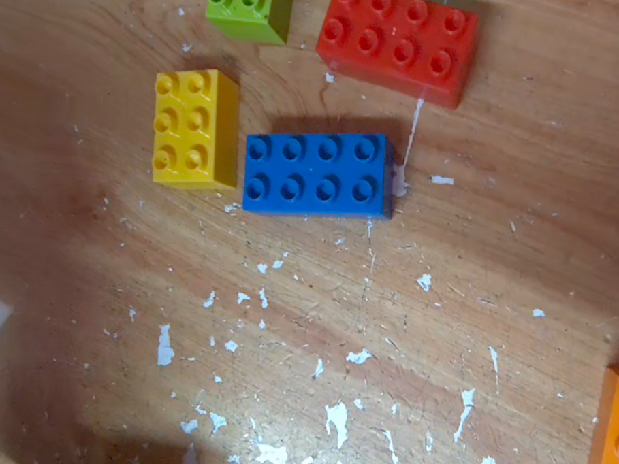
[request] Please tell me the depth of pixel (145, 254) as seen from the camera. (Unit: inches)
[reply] The depth of pixel (145, 254) is 10.3 in.
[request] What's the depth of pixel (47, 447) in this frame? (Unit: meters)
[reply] The distance from the camera to pixel (47, 447) is 0.275 m.
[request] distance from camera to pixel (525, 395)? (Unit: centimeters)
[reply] From the lens, pixel (525, 395) is about 17.6 cm away.
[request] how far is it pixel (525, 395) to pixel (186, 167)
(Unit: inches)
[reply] Measured in 3D, the distance from pixel (525, 395) to pixel (186, 167) is 7.1 in.
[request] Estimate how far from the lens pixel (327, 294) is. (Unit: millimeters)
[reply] The camera sees pixel (327, 294) at a depth of 217 mm.
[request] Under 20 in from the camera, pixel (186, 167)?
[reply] yes
